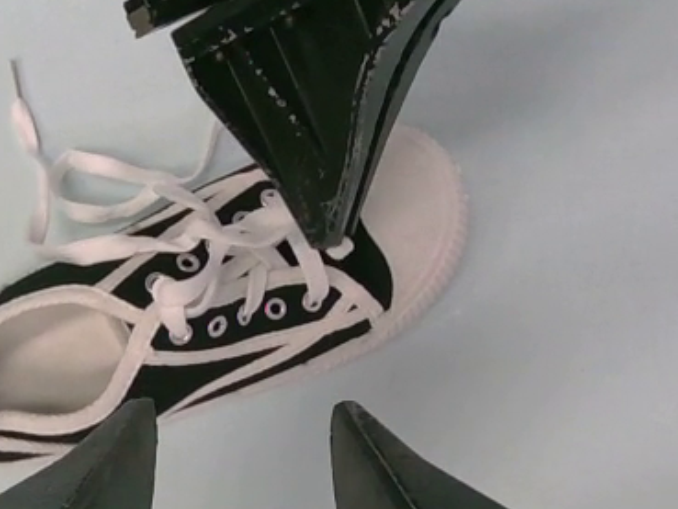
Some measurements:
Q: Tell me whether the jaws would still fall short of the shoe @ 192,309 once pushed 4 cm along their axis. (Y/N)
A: Y
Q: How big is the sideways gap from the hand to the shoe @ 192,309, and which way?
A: 18 mm left, roughly.
